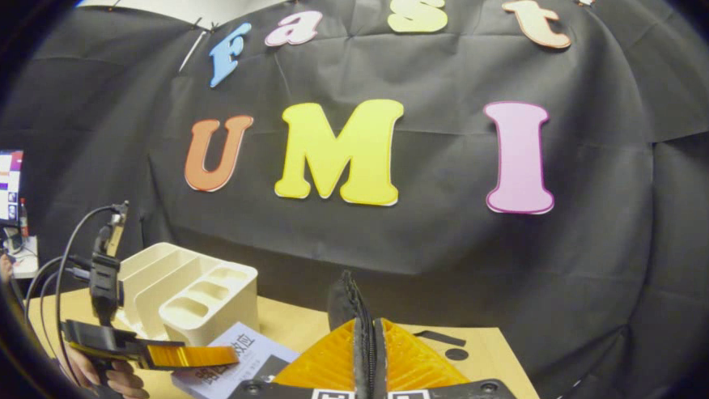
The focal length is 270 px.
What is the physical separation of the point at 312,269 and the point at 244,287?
246mm

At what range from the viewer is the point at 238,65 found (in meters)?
0.852

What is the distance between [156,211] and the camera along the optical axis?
92.7 centimetres

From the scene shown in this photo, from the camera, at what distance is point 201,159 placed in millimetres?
848

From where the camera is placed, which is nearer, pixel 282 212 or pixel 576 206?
pixel 576 206

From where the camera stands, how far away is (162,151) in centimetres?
93.3

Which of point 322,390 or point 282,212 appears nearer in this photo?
point 322,390

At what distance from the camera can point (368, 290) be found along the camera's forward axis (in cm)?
62.4

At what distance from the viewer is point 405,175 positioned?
0.604 metres

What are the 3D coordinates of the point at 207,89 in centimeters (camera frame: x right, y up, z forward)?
(-60.3, 53.3, 89.4)

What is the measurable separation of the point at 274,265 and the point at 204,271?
21.4 cm

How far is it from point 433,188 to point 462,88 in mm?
304

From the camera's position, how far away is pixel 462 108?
0.571 metres

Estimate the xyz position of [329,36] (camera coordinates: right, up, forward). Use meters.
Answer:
(-0.086, 0.628, 0.736)

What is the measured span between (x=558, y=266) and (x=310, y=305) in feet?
2.205

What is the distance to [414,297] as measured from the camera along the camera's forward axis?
59.7cm

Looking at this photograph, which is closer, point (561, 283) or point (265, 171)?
point (561, 283)

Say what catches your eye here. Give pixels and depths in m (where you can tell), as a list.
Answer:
- book [232,362]
- schoolbag [342,297]
- bookshelf [193,297]: 0.402 m
